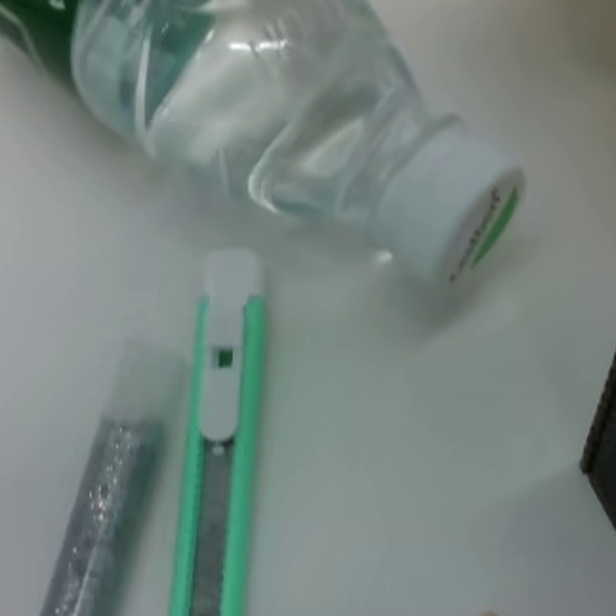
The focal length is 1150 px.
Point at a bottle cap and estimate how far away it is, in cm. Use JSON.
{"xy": [445, 208], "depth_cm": 23.5}
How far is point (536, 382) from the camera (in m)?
0.26
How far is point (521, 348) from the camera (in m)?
0.27
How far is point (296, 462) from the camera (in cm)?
25.7
